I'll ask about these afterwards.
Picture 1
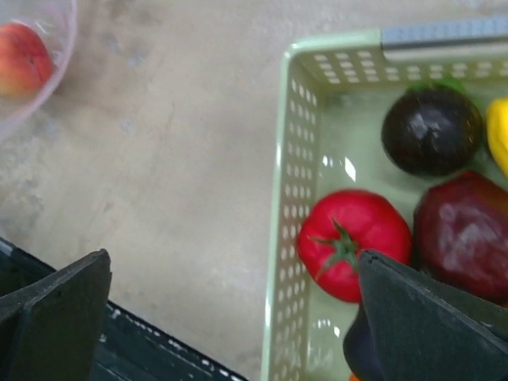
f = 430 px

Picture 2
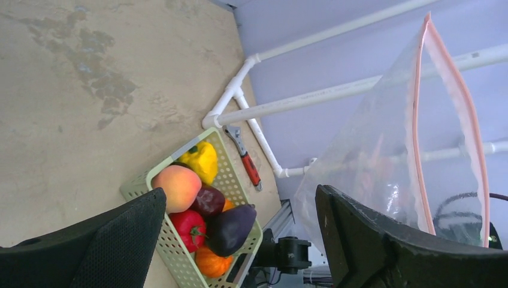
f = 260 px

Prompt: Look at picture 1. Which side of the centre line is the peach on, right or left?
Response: left

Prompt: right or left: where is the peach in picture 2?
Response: left

